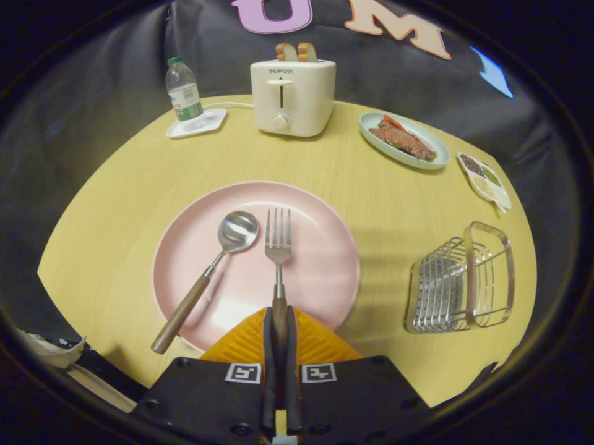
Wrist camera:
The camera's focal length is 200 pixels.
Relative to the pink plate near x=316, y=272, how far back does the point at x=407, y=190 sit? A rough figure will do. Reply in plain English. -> With the pink plate near x=316, y=272 set to zero depth, the point at x=407, y=190 sits at 85 mm.
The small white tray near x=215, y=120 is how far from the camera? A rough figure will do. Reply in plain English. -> The estimated depth of the small white tray near x=215, y=120 from the camera is 403 mm.
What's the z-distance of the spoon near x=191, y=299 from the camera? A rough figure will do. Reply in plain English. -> From the look of it, the spoon near x=191, y=299 is 151 mm from the camera.
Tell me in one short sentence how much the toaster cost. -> The photo can't tell me the toaster's price.
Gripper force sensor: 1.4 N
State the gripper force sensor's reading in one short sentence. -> The gripper force sensor reads 1.4 N.
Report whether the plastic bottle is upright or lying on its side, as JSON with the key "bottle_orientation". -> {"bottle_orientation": "upright"}
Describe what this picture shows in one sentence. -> A gripper reaches over a table set with a pink plate, a spoon and a fork, with a toaster holding bread, a bottle, a dish of food, a sectioned dish and a wire basket around it.
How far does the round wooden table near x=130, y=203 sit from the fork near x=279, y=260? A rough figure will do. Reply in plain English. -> The direct distance between the fork near x=279, y=260 and the round wooden table near x=130, y=203 works out to 285 mm.
